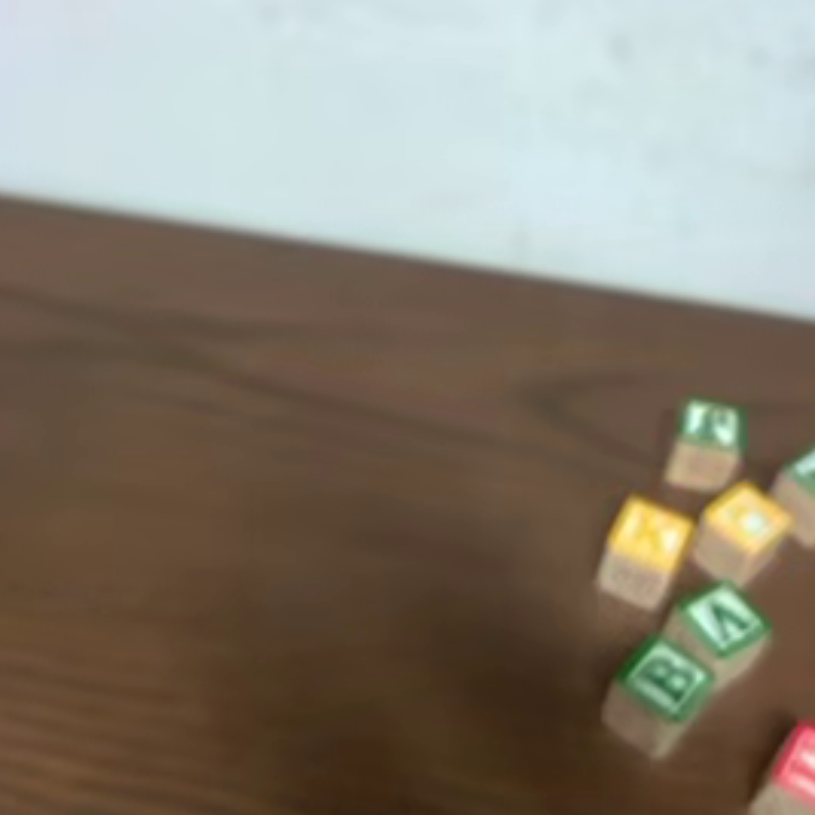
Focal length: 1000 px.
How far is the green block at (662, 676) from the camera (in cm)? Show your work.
Actual size ≈ 3.1 cm
Endpoints: (636, 656), (701, 707)
Size in pixels = √((701 - 636)² + (707 - 656)²) = 83 px
Distance = focal length × actual size / size in pixels = 1000 × 3.1 / 83 = 37.3 cm
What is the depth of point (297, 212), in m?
0.562
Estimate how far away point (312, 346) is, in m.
0.516
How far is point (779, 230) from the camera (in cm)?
53.6
